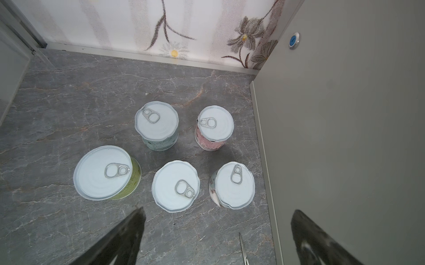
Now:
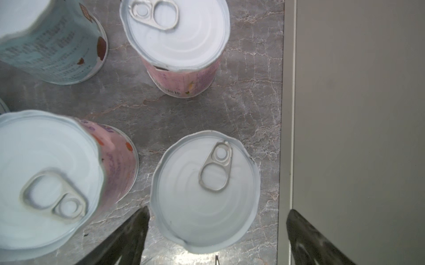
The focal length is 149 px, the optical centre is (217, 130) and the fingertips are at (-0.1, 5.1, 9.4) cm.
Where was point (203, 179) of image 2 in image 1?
[232, 179]
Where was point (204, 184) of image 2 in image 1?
[233, 180]
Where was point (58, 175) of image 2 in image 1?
[184, 181]
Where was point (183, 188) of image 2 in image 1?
[225, 182]
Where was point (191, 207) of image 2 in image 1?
[229, 190]
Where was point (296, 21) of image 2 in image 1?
[258, 111]
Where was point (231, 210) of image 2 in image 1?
[244, 190]
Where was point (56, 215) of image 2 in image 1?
[185, 196]
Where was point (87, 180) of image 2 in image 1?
[193, 183]
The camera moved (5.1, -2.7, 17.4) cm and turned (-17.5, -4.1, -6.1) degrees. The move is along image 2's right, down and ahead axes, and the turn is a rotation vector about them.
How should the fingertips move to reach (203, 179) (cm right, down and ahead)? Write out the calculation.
In image 1: (232, 179)
Lens distortion: small, but non-square pixels can throw off triangulation
Depth by eye ≈ 10.1 cm
Right of the camera ≈ -0.9 cm
Down from the camera ≈ 3.1 cm
Offset = (right, down, depth) - fingertips = (-0.9, 3.1, 10.1) - (-0.1, 5.1, 9.4) = (-0.8, -2.0, 0.7) cm
Is that point where the fingertips would close? no
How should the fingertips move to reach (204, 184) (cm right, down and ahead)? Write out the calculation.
In image 1: (233, 180)
Lens distortion: small, but non-square pixels can throw off triangulation
Depth by eye ≈ 10.0 cm
Right of the camera ≈ -0.9 cm
Down from the camera ≈ 3.4 cm
Offset = (right, down, depth) - fingertips = (-0.9, 3.4, 10.0) - (-0.1, 5.1, 9.4) = (-0.8, -1.7, 0.6) cm
Is that point where the fingertips would close? maybe
